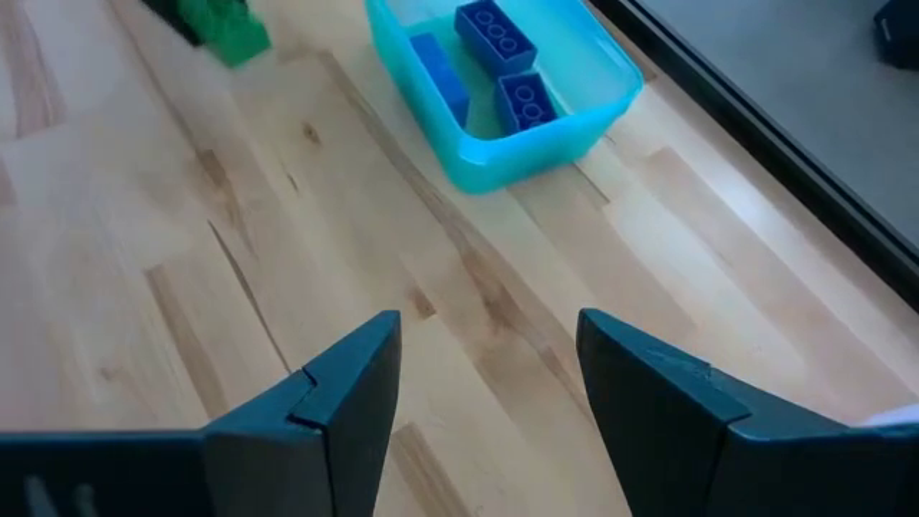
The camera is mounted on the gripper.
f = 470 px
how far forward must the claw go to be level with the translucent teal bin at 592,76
It's 0.246 metres.
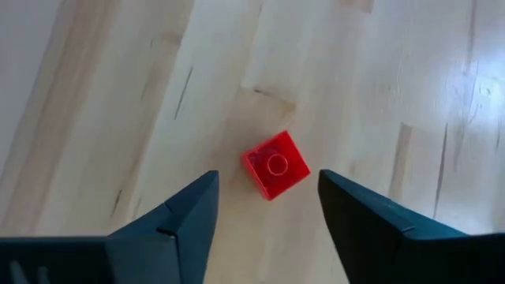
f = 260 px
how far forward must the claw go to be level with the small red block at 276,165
It's 0.045 metres.
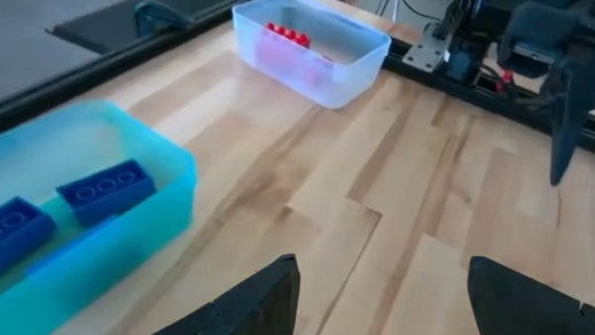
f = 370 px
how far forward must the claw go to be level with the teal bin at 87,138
It's 0.225 metres.
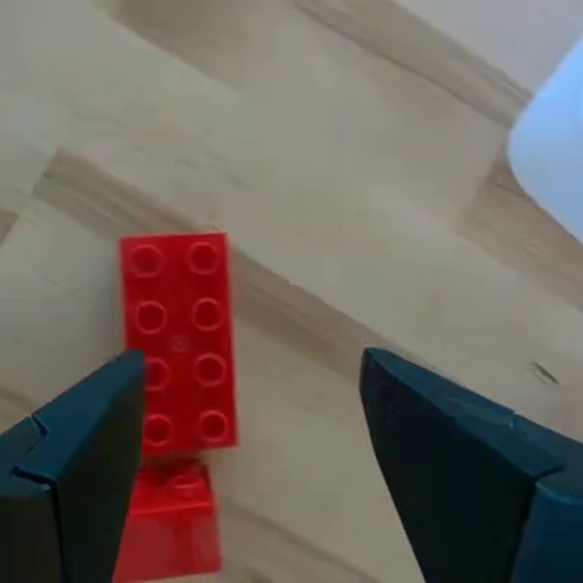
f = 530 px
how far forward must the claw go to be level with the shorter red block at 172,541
It's 0.014 metres.
